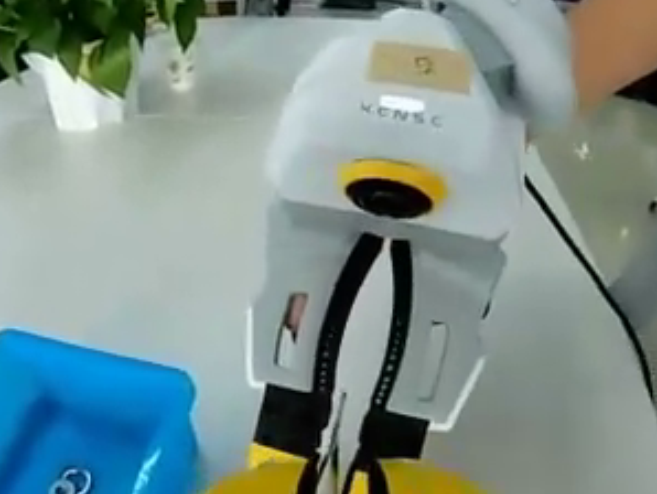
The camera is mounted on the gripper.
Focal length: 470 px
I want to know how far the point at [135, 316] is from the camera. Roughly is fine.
It's about 29 cm away.
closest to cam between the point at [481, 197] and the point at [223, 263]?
The point at [481, 197] sits closer.
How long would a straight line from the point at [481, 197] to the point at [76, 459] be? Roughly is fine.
It's about 23 cm.
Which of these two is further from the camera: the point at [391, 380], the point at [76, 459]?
the point at [76, 459]
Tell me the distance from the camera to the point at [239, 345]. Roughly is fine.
Looks like 28 cm.
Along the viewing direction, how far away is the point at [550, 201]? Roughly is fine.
Depth: 45 cm.
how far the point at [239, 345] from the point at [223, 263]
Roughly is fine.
It comes to 9 cm.
